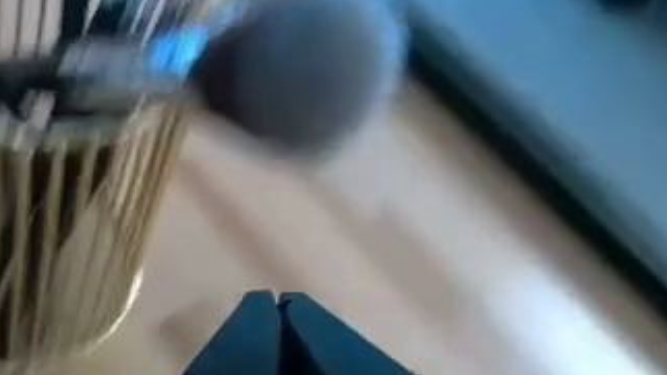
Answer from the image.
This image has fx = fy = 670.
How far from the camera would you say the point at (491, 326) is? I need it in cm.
25.7 centimeters from the camera.

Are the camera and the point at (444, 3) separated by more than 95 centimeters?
Yes

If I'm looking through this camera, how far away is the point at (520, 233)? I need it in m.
Looks like 0.295 meters.

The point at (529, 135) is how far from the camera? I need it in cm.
Looks like 31.3 centimeters.

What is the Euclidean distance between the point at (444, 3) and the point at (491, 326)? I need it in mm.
About 1957 millimeters apart.

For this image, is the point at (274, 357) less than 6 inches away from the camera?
Yes

